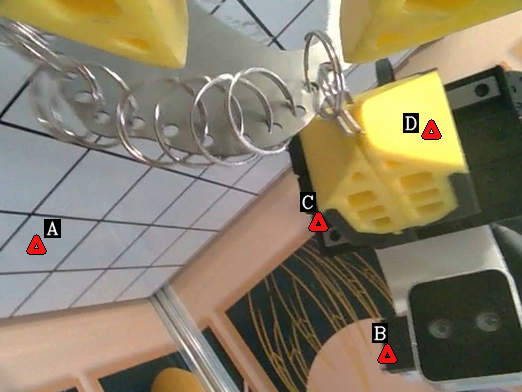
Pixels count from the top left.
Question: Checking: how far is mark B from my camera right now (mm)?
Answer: That's 190 mm.

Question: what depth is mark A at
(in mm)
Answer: It's 522 mm away.

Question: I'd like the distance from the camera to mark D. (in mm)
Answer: Mark D sits about 135 mm away.

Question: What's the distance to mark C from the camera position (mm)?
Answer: 226 mm.

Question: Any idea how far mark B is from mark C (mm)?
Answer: Around 70 mm, point to point.

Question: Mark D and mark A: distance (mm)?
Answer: Approximately 500 mm.

